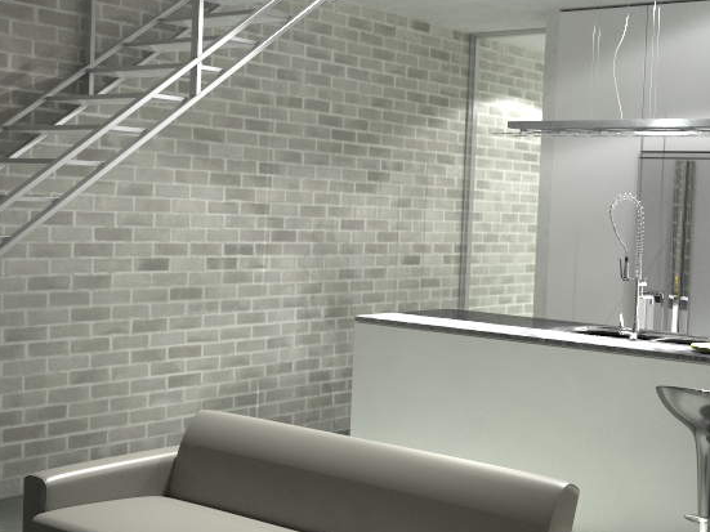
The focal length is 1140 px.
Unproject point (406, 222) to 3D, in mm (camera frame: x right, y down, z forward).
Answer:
(387, -327, 8524)

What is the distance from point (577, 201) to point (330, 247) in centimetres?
172

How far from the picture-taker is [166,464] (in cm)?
480

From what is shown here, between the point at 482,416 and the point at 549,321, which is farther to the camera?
the point at 549,321

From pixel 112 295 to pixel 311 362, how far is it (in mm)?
1732

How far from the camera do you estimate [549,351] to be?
18.4 ft

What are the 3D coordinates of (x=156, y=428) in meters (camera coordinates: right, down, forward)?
(-1.16, 0.95, 6.85)

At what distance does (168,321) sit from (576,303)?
2.72 meters

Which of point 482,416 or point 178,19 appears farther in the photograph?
point 178,19

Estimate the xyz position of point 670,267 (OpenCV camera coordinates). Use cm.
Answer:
(201, 1, 713)

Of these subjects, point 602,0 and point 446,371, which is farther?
point 602,0

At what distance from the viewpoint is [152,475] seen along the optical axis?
4742 mm

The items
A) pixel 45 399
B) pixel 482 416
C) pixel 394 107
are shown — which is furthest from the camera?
pixel 394 107

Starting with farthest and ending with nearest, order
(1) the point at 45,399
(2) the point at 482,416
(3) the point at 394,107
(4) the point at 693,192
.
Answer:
(3) the point at 394,107, (4) the point at 693,192, (1) the point at 45,399, (2) the point at 482,416

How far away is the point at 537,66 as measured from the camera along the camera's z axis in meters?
8.58

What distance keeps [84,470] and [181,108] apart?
76.1 inches

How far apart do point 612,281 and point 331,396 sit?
2.10 metres

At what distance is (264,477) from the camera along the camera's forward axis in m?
4.47

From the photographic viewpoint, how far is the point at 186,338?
6.98 metres

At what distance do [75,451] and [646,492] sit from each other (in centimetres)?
311

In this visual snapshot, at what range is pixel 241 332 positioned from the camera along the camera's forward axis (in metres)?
7.32

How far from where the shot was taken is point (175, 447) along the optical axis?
491 centimetres

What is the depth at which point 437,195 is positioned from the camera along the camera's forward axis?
880 centimetres
